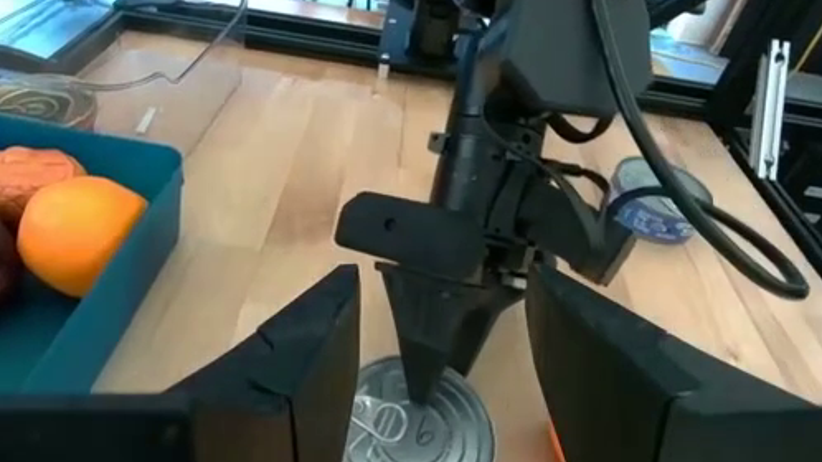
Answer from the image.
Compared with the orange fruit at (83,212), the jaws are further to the right in the image.
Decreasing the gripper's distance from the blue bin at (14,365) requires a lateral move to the left.
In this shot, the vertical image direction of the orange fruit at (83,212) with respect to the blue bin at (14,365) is up.
